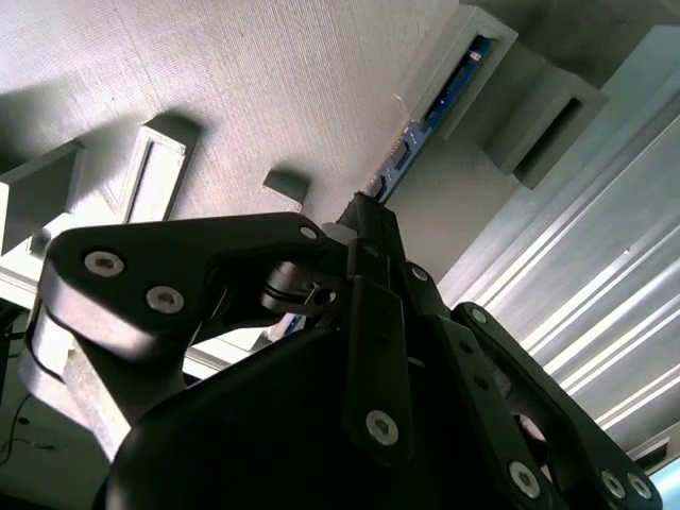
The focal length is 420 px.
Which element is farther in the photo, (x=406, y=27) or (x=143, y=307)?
(x=406, y=27)

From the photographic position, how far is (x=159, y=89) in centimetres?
15.3

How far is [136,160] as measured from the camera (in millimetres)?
155

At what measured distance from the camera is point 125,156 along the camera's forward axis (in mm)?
168

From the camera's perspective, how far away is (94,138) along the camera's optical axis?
0.539 ft

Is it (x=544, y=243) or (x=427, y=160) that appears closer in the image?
(x=427, y=160)

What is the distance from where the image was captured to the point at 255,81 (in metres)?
0.150

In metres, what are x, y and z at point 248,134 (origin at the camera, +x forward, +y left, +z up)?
(0.160, 0.035, 0.045)

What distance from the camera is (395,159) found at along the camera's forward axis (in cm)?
15.0

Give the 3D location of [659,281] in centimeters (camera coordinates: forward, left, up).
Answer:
(19.4, -15.0, -1.4)

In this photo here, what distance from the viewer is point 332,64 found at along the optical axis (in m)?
0.146

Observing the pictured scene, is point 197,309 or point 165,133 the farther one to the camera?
point 165,133

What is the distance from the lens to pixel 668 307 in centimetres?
20.2

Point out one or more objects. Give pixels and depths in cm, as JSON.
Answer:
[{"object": "raised holder", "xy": [483, 49], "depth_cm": 12.1}]

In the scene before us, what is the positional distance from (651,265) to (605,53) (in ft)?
0.337

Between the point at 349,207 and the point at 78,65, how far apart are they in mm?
110

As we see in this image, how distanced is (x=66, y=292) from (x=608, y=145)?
0.184m
